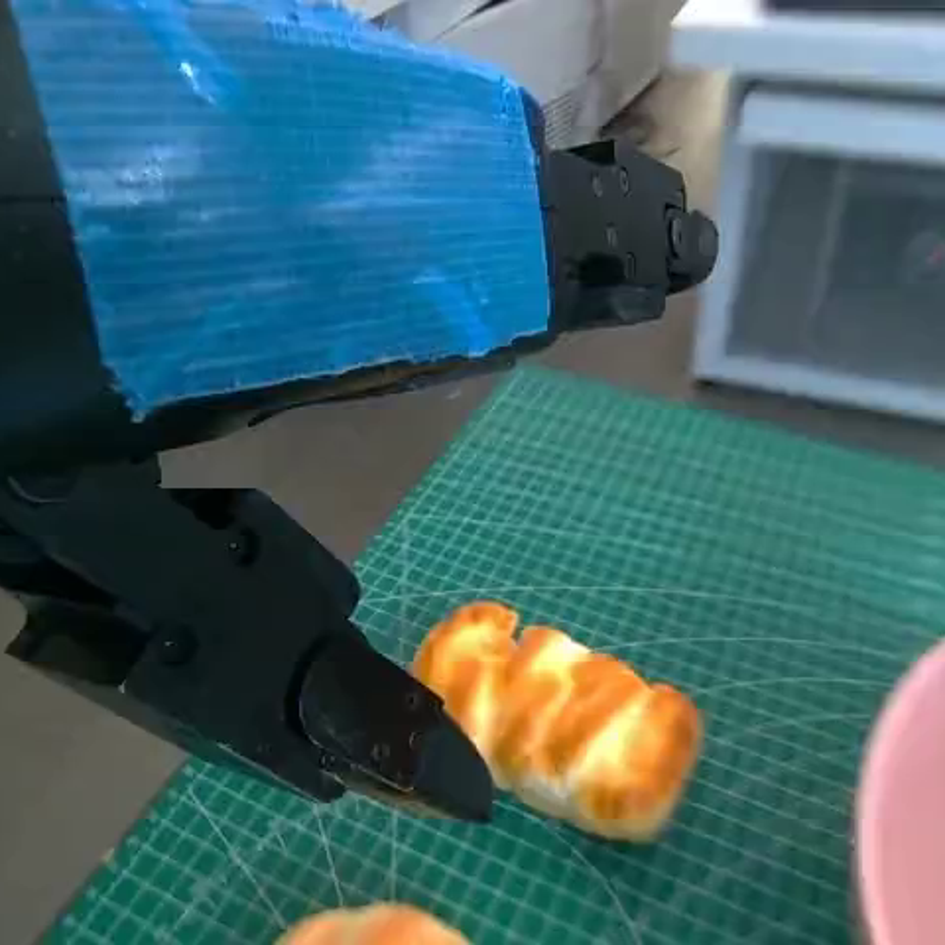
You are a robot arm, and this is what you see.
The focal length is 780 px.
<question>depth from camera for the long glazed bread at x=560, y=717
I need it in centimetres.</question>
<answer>~27.3 centimetres.</answer>
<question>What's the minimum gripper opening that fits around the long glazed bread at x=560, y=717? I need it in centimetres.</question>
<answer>~5.8 centimetres.</answer>
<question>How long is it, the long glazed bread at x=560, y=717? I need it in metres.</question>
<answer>~0.110 metres.</answer>
